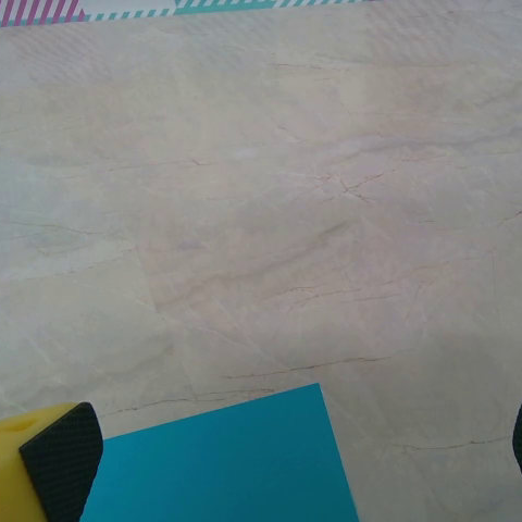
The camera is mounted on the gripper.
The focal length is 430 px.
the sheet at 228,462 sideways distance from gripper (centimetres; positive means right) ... -2.6
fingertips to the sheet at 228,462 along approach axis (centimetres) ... 3.0
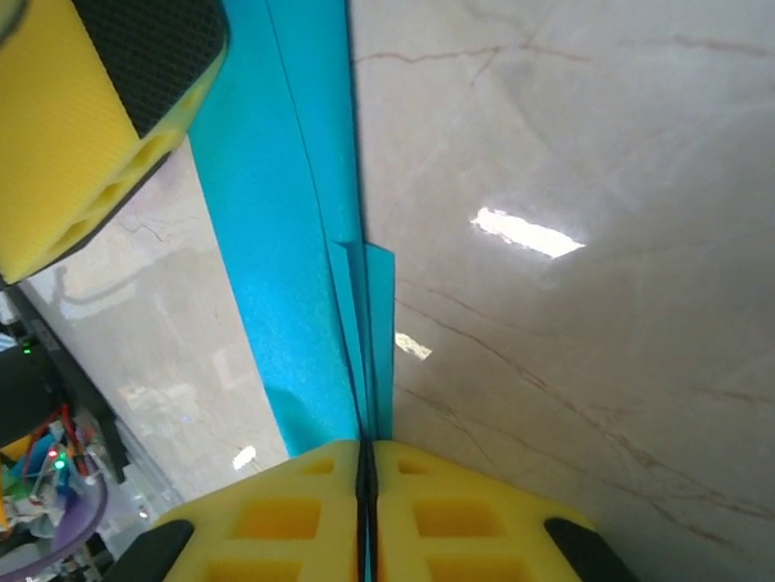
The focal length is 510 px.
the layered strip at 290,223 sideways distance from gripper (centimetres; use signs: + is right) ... -1.3
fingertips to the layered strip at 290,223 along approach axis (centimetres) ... 1.1
